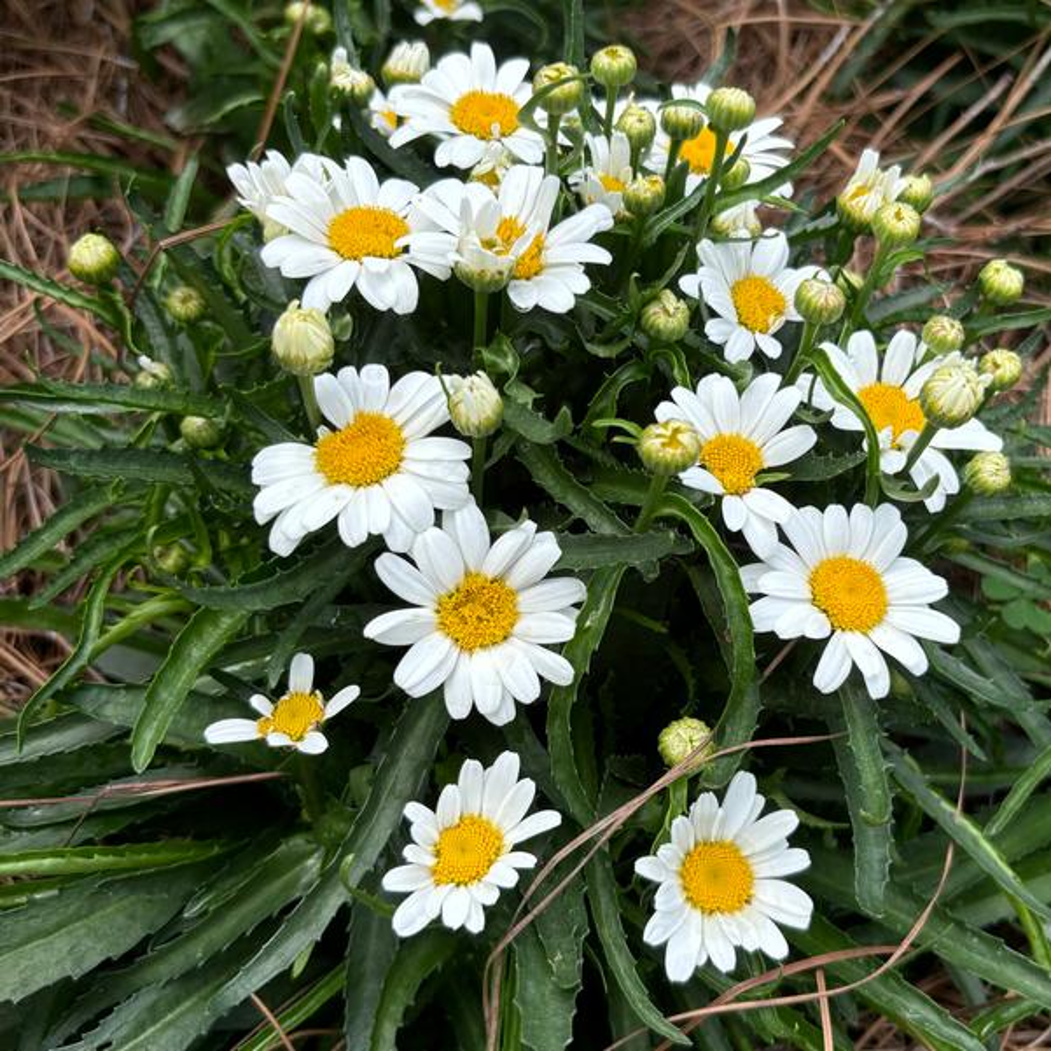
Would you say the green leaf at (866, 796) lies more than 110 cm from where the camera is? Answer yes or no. no
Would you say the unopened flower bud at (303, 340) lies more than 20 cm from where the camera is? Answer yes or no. yes
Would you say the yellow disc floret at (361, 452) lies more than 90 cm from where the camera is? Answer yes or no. no
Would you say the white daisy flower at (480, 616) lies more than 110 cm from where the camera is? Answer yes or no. no
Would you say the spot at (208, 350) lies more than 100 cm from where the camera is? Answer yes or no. no
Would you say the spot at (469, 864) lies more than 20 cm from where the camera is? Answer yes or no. yes
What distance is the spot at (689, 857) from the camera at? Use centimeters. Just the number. 50.4
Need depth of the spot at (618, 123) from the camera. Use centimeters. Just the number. 54.5
